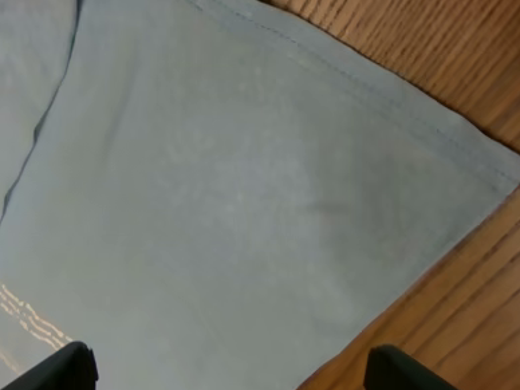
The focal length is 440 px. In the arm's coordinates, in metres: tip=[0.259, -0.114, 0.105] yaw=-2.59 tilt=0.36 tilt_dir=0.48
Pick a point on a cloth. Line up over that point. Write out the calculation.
Cloth: at (252, 184)
Spot straight below the gripper: (321, 190)
Gap right in the picture ~ -0.032 m
Gap up in the picture ~ -0.001 m
Picture right, in the arm's axes = (cos(yaw), sin(yaw)) = (cos(-2.59), sin(-2.59)) = (-0.852, -0.524)
Picture up, in the arm's axes = (-sin(yaw), cos(yaw)) = (0.524, -0.852)
Move = gap right * picture right + gap up * picture up = -0.032 * (-0.852, -0.524) + (-0.001) * (0.524, -0.852) = (0.027, 0.018) m
New position = tip + move = (0.259, -0.114) + (0.027, 0.018) = (0.286, -0.096) m
Length of the move = sqrt(0.027**2 + 0.018**2) = 0.032 m
Lined up before the move (within 0.02 m)? 0.032 >= 0.02, so no
